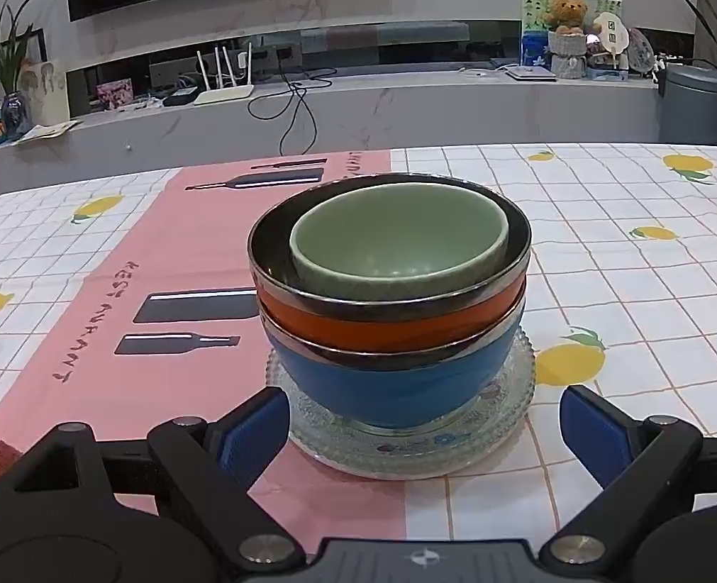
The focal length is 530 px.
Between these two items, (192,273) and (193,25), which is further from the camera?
(193,25)

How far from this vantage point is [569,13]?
1570mm

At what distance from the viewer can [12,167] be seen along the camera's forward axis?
1718mm

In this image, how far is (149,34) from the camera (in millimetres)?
1712

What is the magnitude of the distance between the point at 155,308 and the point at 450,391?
11.94 inches

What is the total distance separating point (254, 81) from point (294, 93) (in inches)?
10.23

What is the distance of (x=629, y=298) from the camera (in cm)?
37.0

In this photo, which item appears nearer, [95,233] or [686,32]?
[95,233]

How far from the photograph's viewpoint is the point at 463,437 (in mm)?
258

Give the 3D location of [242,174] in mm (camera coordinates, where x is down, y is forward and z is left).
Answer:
(-152, 676, 154)

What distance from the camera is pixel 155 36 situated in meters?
1.718

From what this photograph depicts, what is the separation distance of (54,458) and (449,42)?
1.964 meters

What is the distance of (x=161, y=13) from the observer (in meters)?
1.671

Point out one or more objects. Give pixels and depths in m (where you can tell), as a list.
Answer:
- blue bowl [401, 381]: 0.193 m
- clear glass plate [411, 448]
- pink panel [89, 363]: 0.366 m
- orange steel-rimmed bowl [393, 330]: 0.181 m
- green bowl [397, 242]

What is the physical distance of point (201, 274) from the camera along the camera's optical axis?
1.516 feet

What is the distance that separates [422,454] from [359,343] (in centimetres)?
9.9

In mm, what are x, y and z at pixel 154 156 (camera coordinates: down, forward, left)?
(-457, 1705, 717)

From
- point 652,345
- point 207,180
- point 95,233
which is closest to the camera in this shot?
point 652,345
